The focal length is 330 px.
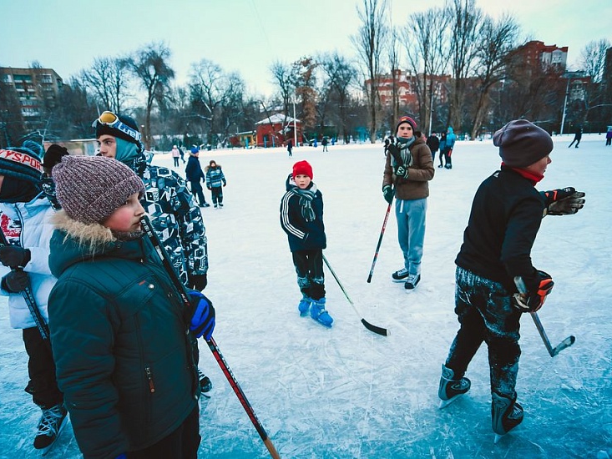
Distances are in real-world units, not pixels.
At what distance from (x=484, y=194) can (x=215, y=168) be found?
24.7ft

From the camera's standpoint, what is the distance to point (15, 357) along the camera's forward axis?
9.41 feet

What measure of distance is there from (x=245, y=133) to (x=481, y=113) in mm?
34457

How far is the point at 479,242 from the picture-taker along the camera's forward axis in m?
1.80

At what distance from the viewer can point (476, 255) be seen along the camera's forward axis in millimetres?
1824

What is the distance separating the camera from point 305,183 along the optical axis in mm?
2955

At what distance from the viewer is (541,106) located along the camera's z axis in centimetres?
4586

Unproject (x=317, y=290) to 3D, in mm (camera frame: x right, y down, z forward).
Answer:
(111, 589, 3154)

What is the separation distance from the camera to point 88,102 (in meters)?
44.8

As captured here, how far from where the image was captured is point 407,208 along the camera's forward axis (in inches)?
145

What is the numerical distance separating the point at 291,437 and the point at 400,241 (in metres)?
2.52

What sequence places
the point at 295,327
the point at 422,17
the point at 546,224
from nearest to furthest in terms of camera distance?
1. the point at 295,327
2. the point at 546,224
3. the point at 422,17

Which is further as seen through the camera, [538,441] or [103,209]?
[538,441]

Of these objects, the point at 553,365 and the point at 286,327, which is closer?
the point at 553,365

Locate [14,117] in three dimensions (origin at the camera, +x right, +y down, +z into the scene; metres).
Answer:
(-25.73, -9.92, 28.62)

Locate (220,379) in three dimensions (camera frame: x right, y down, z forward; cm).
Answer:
(-66, 116, 253)

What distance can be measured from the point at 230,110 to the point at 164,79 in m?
11.0

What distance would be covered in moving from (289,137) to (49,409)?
48.5 m

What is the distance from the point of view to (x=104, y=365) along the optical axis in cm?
102

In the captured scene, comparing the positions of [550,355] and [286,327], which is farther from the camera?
[286,327]

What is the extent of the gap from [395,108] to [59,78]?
74.6m

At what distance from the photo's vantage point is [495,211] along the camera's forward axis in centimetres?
167

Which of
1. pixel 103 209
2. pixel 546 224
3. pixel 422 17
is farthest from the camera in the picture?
pixel 422 17
